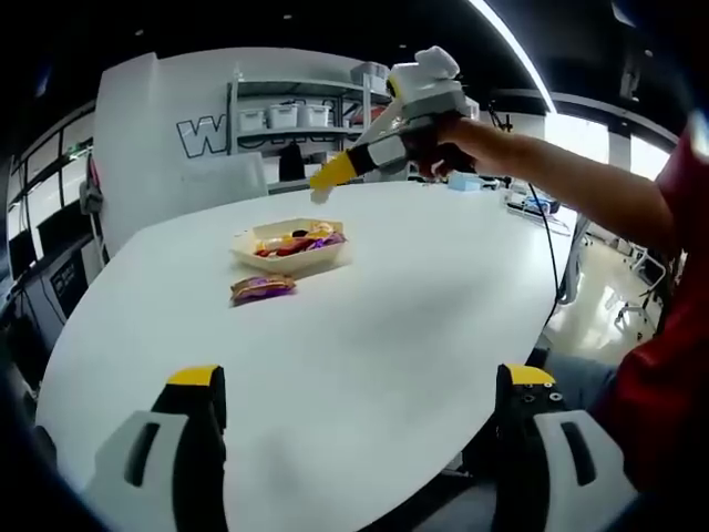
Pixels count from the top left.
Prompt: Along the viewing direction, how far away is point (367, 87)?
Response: Looks like 214.5 centimetres.

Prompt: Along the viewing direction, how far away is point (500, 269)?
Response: Looks like 34.8 centimetres.

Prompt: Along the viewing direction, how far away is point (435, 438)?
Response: Looks like 12.4 centimetres.

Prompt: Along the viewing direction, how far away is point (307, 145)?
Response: Looks like 259.3 centimetres.

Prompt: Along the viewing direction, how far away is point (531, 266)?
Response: Looks like 35.5 centimetres.

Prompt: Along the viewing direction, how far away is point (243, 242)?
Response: Looks like 39.6 centimetres.

